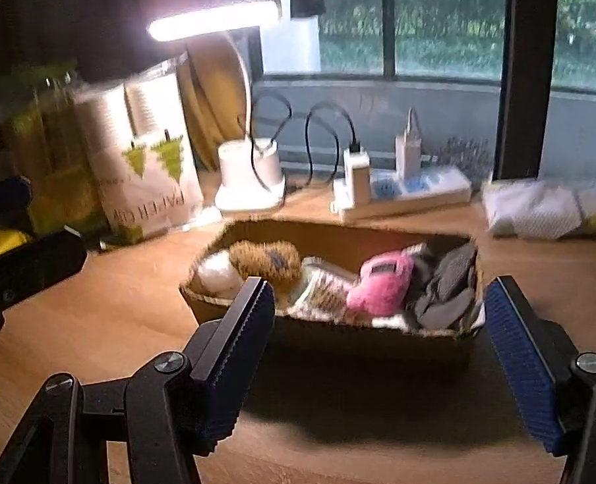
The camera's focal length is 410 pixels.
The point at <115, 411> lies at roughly 7.9 cm from the camera.
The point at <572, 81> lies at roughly 158.7 cm from the camera.
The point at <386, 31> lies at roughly 59.7 cm from the camera.
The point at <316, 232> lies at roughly 43.2 cm from the camera.
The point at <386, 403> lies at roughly 31.6 cm from the camera.
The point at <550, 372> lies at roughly 7.2 cm from the camera.
